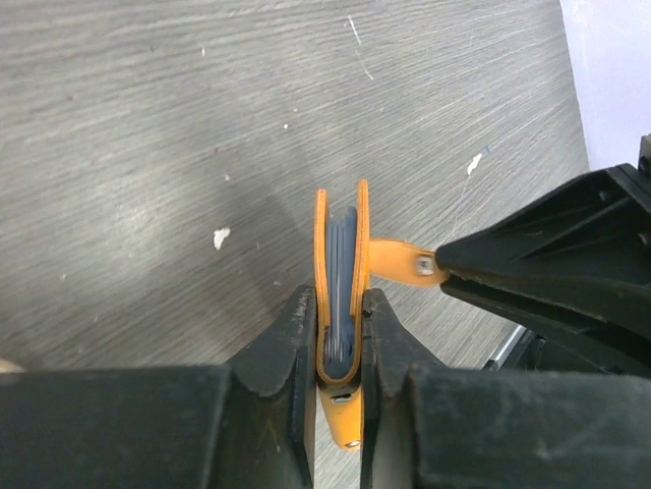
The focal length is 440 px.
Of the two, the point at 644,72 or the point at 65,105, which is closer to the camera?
the point at 65,105

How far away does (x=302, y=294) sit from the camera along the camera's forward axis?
135 mm

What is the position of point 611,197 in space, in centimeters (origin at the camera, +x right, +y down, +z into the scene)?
(11.3, -1.9, 16.8)

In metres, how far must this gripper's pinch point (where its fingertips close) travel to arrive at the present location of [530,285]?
0.075

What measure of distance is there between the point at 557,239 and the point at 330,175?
0.122m

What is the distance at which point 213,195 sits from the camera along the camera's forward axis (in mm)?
197

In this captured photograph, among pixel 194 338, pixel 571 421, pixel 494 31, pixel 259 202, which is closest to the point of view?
pixel 571 421

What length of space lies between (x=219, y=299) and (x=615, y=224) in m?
0.164

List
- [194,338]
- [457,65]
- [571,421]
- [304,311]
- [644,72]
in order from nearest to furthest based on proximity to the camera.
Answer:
[571,421]
[304,311]
[194,338]
[457,65]
[644,72]

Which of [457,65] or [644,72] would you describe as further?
[644,72]

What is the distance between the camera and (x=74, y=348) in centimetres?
15.8

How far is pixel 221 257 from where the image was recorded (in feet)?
0.650

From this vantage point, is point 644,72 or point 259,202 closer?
point 259,202

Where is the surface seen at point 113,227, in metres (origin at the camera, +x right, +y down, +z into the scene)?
(-0.080, -0.006, 0.169)

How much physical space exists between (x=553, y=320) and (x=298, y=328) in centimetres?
11.4

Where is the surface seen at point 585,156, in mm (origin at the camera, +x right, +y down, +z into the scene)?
(328, -111, 539)

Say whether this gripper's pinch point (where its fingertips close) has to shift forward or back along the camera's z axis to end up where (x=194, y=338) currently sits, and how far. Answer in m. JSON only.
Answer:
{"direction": "forward", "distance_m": 0.039}

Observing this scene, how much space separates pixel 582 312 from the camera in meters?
0.150

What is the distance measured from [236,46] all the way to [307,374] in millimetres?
171

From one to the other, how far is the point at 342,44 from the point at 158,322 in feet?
0.598

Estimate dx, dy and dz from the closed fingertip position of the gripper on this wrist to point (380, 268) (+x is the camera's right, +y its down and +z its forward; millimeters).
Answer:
(21, -8, 48)

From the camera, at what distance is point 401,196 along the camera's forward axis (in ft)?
0.935

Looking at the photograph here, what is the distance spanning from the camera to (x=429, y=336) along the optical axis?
302 millimetres

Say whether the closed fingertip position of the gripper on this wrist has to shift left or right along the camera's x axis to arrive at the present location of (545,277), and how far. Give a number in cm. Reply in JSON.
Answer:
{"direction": "right", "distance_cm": 7.7}

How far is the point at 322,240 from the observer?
0.148 m

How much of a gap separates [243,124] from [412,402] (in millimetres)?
189

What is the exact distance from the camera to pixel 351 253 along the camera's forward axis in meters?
0.146
